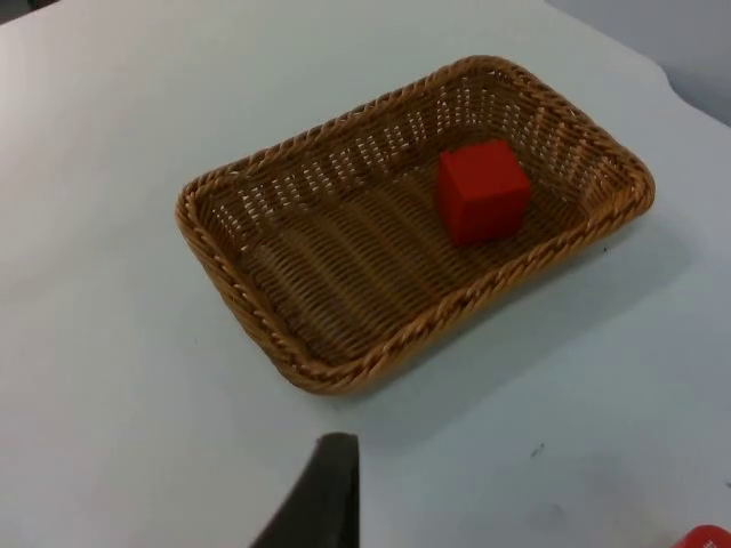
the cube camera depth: 46.4 cm
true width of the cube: 6.6 cm
